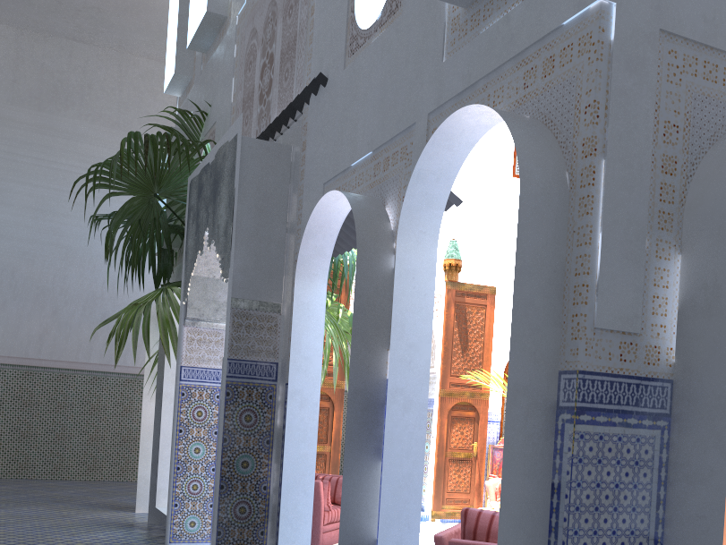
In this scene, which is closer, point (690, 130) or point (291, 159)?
point (690, 130)

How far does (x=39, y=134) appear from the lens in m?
9.55

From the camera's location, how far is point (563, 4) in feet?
7.07

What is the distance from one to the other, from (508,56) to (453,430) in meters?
6.13

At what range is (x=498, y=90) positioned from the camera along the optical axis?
2.40m

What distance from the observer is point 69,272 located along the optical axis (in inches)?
371

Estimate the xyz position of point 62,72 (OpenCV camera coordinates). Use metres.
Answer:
(-3.54, -2.31, 9.77)

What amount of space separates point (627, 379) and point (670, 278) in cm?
29

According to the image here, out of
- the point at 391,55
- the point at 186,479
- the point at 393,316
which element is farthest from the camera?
the point at 186,479

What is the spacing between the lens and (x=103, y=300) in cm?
954

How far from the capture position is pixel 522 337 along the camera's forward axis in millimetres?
1897

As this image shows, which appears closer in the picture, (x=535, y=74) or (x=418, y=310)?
(x=535, y=74)

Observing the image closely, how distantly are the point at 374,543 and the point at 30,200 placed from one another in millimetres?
7956

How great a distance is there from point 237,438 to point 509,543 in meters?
2.22

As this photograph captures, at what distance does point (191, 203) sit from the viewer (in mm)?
4855

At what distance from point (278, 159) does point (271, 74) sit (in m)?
0.76

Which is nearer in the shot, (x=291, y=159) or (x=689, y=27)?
(x=689, y=27)

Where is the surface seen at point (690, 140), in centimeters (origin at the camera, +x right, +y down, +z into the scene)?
(84, -33, 210)

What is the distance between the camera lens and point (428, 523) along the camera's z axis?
7.81 m

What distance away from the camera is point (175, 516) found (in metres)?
4.64

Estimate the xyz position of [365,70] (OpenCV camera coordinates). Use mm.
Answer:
(10, -793, 3339)

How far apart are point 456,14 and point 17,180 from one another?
792 centimetres

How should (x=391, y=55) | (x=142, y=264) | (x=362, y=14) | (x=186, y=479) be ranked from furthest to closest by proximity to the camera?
(x=362, y=14) → (x=142, y=264) → (x=186, y=479) → (x=391, y=55)
